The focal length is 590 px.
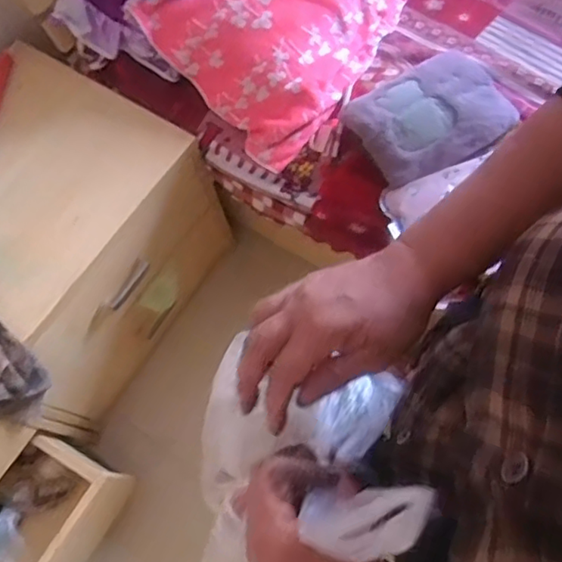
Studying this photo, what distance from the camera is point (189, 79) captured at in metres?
1.008

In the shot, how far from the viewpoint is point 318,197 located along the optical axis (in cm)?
97.5

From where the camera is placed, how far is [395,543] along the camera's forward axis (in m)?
0.259

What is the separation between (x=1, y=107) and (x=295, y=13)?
20.22 inches

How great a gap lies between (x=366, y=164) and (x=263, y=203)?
20.8cm

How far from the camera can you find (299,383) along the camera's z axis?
1.132 feet

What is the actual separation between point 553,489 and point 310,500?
15.5 cm

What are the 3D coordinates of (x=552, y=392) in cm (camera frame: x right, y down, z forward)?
(10.3, 4.3, 21.6)

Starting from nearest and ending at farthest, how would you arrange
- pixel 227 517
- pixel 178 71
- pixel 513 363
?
pixel 513 363 < pixel 227 517 < pixel 178 71

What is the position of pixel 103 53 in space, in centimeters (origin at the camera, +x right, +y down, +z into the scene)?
(-30.3, -39.4, 103.8)

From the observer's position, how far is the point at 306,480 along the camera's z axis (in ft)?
1.092

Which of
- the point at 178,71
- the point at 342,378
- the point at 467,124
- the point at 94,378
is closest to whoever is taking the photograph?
the point at 342,378

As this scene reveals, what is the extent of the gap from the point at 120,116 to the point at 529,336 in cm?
88.5

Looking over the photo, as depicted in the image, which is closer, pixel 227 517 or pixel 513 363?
pixel 513 363

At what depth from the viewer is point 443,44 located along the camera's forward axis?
1043mm

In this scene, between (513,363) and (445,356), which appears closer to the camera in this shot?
(513,363)

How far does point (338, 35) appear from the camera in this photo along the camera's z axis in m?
0.968

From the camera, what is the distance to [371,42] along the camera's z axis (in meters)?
1.016

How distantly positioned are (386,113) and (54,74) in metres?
0.571

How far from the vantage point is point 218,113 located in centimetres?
101.2

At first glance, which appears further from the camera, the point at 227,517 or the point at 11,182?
the point at 11,182

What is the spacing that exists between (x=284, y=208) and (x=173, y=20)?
0.351m

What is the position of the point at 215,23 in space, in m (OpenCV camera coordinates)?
(-0.102, -0.409, 0.927)
